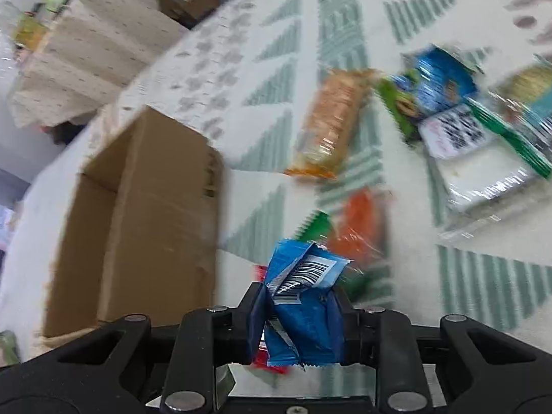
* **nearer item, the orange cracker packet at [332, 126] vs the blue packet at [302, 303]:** blue packet
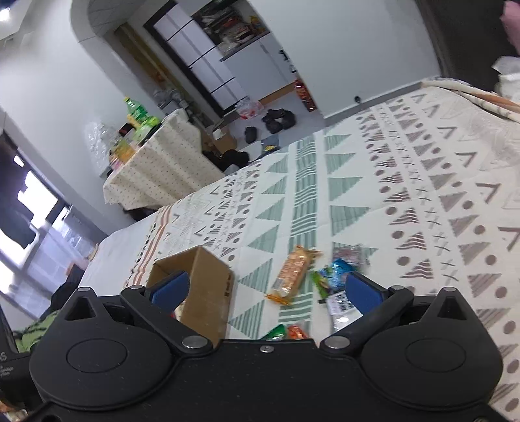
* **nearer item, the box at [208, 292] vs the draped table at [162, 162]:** box
